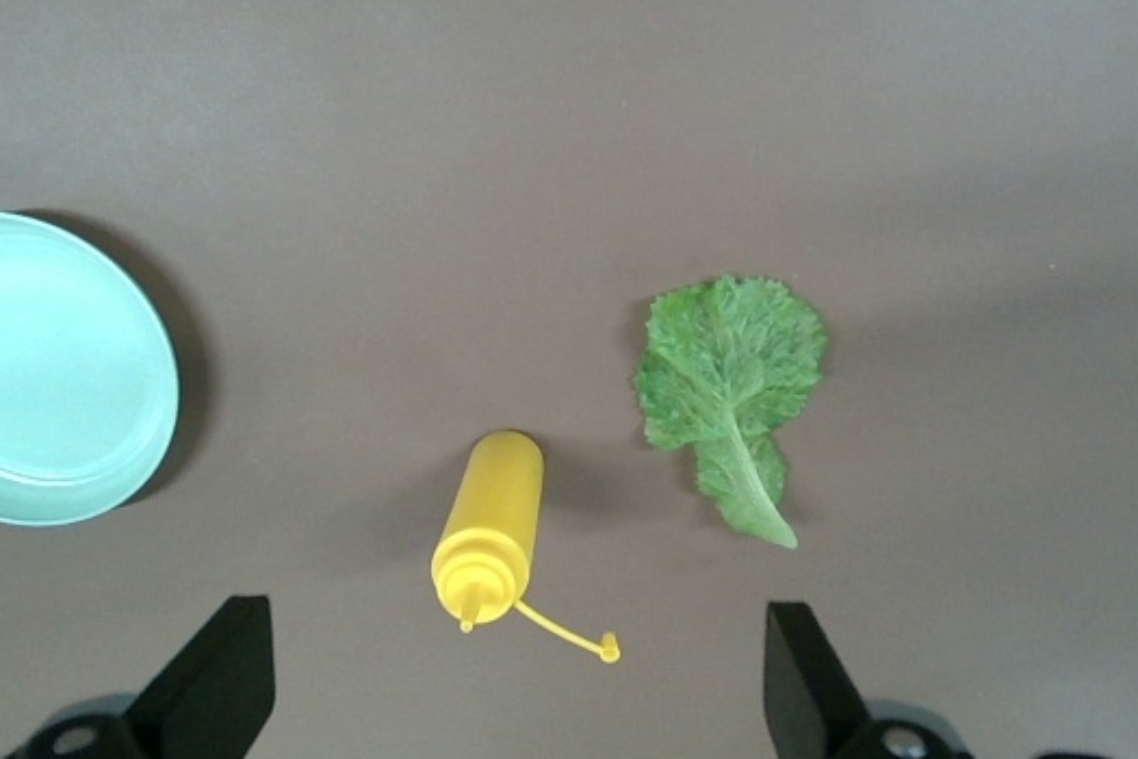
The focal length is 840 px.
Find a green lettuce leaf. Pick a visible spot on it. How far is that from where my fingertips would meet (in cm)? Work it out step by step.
Where the fingertips would meet: pixel (526, 621), depth ≈ 16.4 cm
Green lettuce leaf: pixel (729, 371), depth ≈ 50.1 cm
Forward = object depth - fingertip depth = 50.1 - 16.4 = 33.7 cm
Right of the fingertips ≈ 9.9 cm
Down from the fingertips ≈ -2.6 cm
Distance = sqrt(forward^2 + right^2 + down^2) = sqrt(33.7^2 + 9.9^2 + (-2.6)^2) = 35.2 cm
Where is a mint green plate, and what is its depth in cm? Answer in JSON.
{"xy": [29, 367], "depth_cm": 51.9}
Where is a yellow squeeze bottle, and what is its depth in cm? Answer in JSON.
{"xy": [482, 560], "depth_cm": 39.3}
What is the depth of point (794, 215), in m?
0.498
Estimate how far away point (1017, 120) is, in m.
0.483
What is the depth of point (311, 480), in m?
0.543
